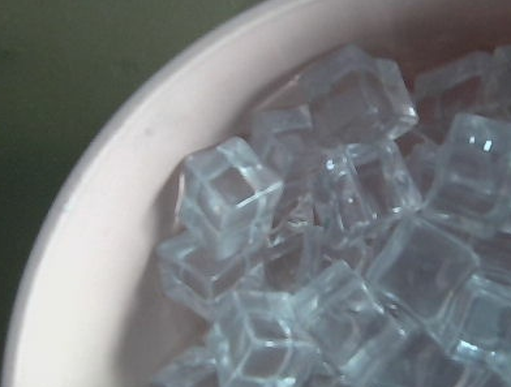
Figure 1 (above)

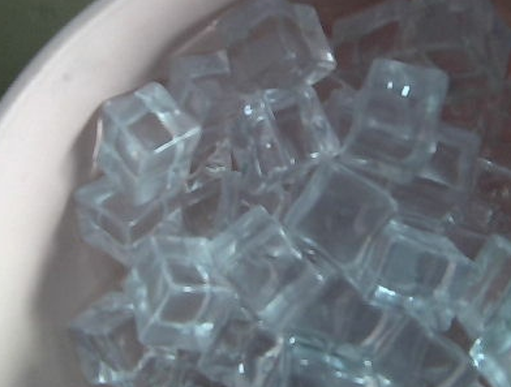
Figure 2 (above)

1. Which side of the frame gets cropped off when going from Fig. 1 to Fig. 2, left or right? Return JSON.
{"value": "left"}
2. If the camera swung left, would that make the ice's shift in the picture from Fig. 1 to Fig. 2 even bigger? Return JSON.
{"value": "no"}
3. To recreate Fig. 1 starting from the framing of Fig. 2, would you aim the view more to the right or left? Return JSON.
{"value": "left"}
